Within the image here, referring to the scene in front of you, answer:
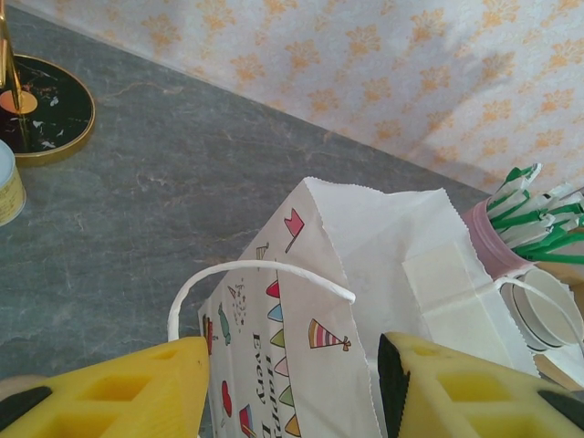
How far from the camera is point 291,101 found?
645 mm

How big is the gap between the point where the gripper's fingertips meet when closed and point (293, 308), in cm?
11.0

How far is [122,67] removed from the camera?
0.528 m

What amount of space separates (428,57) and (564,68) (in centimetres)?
21.8

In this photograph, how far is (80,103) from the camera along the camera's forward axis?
1.459ft

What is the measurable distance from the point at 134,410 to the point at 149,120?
1.653 ft

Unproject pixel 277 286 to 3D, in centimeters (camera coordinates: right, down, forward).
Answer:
(-0.6, 4.0, 21.9)

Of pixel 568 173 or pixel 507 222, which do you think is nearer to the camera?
pixel 507 222

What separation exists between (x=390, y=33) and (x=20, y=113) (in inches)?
19.76

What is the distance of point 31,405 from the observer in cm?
6.1

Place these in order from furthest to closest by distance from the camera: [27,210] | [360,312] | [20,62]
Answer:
[20,62] → [27,210] → [360,312]

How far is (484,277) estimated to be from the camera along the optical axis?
8.75 inches

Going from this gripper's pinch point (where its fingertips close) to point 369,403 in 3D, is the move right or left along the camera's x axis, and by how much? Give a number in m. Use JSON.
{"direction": "right", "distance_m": 0.033}

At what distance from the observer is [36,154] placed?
39.1 centimetres

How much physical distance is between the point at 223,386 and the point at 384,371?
249 millimetres

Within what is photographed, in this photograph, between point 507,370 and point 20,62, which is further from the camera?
point 20,62

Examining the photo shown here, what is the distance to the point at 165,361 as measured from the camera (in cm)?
7.6

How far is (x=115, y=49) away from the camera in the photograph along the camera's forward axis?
538mm

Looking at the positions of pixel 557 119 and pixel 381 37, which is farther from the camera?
pixel 557 119

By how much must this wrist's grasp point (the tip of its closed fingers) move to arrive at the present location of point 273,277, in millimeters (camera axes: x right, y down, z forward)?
(-10, 2, 131)

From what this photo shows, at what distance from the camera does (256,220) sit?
499mm

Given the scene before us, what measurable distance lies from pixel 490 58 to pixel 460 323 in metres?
0.500

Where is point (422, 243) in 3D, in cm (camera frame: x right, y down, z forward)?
(9.7, 1.7, 25.9)

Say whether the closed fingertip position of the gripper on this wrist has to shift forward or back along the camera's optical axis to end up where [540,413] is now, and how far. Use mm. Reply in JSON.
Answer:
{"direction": "back", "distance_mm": 38}

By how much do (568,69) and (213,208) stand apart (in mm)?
596

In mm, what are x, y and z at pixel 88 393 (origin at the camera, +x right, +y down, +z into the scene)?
(-38, 33, 68)

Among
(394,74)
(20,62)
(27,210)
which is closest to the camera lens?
(27,210)
